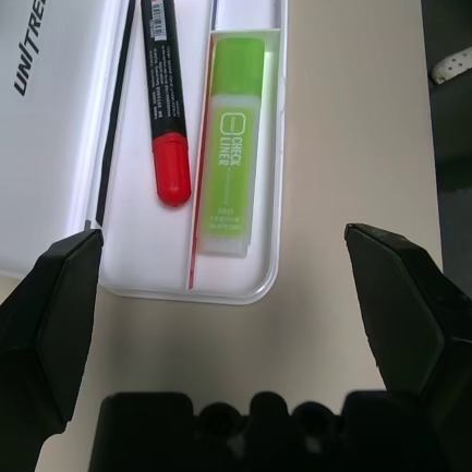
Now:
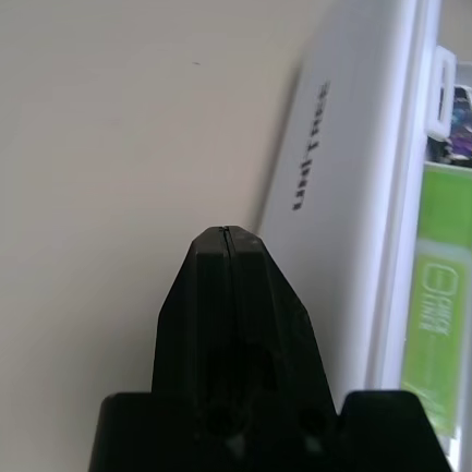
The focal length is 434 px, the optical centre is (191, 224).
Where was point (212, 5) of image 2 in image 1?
out of view
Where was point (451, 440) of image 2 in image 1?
[248, 242]
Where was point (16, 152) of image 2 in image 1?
out of view
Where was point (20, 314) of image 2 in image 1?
out of view
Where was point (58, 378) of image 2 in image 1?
out of view
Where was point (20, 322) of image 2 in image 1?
out of view
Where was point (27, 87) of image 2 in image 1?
out of view
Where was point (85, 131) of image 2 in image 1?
out of view
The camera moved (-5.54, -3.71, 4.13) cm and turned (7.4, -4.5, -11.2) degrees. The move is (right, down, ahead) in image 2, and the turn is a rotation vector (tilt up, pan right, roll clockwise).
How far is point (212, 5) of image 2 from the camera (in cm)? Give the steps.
Same point in image 1: out of view, so can't triangulate
Depth ≈ 27.5 cm
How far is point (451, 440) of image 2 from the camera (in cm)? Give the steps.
Same point in image 1: (248, 242)
Lens distortion: small
Corrected for the turn = (248, 242) rotated by (-7.4, 4.5, 11.2) degrees = (274, 314)
Shift in x = 274 - 451 = -177 px
Pixels from centre = 274 - 191 = 83 px
Depth = (focal length * move right - pixels from centre * move ahead) / shift = (434 * (-5.54) - 83 * 4.13) / (-177) = (-2404.36 - 342.79) / (-177) = -2747.15 / (-177) = 15.5 cm
